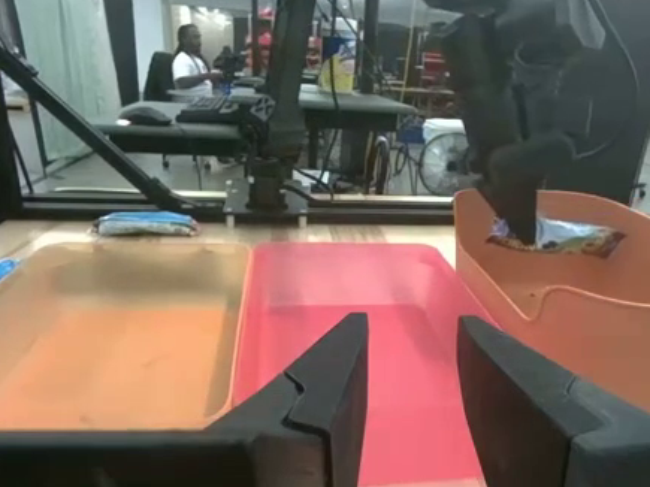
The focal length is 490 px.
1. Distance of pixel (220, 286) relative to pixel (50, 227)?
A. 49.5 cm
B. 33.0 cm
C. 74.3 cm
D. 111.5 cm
B
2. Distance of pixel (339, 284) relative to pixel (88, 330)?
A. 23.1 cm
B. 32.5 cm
A
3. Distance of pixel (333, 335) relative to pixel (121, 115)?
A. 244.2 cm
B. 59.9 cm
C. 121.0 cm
C
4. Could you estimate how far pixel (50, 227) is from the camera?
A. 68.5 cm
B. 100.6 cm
A
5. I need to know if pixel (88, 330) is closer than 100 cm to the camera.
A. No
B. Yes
B
